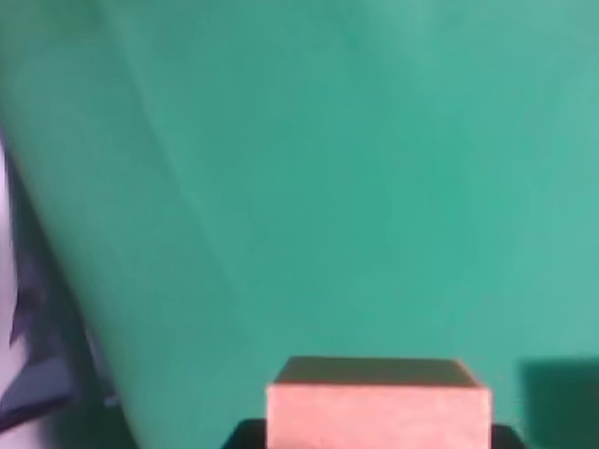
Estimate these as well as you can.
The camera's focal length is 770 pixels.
The depth at the spot at x=257, y=360 is 29cm.
Comparing how far the spot at x=163, y=418 and the spot at x=77, y=359 are from the camera, the farther is the spot at x=77, y=359.
The spot at x=385, y=53 lies at roughly 29cm from the camera.
Looking at the spot at x=482, y=119 and the spot at x=365, y=401, what sits nearer the lens is the spot at x=365, y=401.
